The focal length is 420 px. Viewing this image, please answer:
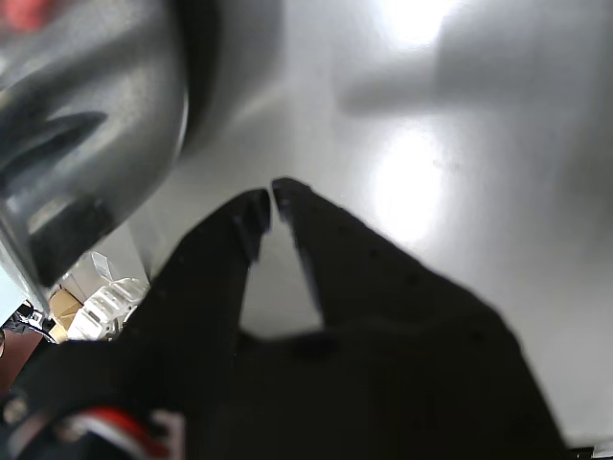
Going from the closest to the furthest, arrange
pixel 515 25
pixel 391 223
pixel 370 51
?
1. pixel 515 25
2. pixel 370 51
3. pixel 391 223

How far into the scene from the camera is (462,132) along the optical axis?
11.1 cm

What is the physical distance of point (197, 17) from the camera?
0.135 meters

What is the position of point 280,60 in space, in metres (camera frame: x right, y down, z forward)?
(-0.006, -0.058, 0.130)

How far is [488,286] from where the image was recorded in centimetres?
14.1

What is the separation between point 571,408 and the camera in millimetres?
153

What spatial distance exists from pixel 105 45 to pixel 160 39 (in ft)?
0.077

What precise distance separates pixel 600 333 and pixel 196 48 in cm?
19.6

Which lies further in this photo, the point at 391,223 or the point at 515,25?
the point at 391,223

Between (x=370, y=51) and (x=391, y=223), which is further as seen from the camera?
(x=391, y=223)

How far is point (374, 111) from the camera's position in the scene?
0.124 metres

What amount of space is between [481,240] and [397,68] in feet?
0.211

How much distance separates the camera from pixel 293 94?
0.138m

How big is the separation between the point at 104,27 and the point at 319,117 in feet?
0.259

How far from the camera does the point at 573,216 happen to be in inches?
4.02

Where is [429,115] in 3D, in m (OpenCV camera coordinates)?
(0.039, -0.035, 0.113)

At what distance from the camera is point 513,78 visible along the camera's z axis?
9.0 cm

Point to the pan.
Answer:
(85, 125)
